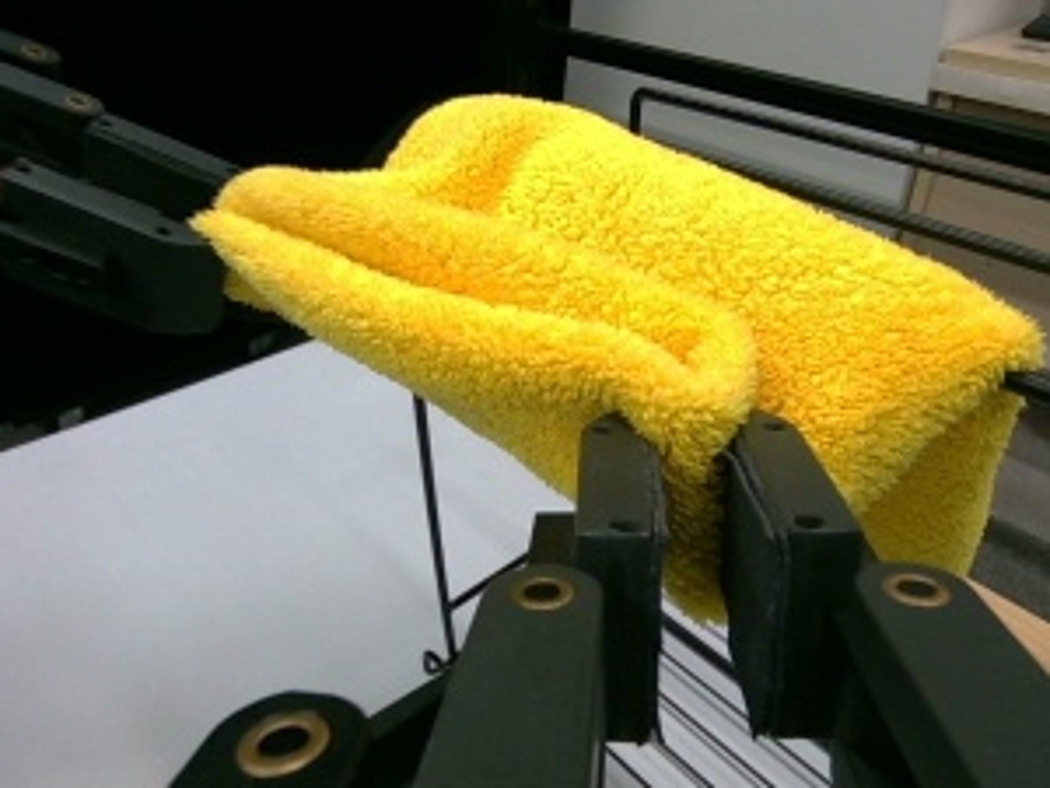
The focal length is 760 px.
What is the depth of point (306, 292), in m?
0.125
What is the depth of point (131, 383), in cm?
154.2
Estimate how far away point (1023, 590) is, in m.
1.240
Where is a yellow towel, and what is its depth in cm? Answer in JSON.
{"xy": [568, 278], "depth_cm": 11.9}
